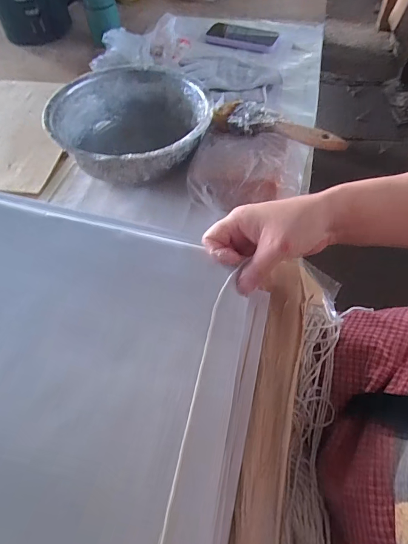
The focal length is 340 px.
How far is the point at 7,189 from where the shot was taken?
0.473m

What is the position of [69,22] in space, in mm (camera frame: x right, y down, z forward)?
(-312, -580, 770)

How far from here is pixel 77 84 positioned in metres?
0.489

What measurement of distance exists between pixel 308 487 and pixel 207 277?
242 millimetres

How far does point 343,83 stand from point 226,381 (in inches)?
79.23

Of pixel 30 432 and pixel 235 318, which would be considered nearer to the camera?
pixel 30 432

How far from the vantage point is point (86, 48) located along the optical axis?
701mm

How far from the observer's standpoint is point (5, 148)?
1.710 feet

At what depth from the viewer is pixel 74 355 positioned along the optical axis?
0.295 m

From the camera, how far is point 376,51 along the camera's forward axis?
6.426 ft

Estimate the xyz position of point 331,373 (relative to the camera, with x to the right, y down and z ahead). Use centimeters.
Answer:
(14.4, 11.4, 39.4)

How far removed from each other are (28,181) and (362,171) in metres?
1.417

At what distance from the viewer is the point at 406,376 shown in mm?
331

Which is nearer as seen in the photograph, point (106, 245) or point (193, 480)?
point (193, 480)

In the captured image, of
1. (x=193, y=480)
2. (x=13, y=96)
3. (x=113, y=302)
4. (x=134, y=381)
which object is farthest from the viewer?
(x=13, y=96)

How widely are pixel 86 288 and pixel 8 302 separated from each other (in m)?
0.068

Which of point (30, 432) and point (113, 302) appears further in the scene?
point (113, 302)

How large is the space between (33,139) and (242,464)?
0.528m

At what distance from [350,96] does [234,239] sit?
1.822 metres

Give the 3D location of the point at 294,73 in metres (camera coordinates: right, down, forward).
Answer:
(0.170, -0.373, 0.628)

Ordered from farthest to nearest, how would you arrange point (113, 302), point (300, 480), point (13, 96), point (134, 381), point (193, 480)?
point (13, 96) → point (300, 480) → point (113, 302) → point (134, 381) → point (193, 480)

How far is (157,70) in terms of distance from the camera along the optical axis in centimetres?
50.5

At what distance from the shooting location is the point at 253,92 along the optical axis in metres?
0.582
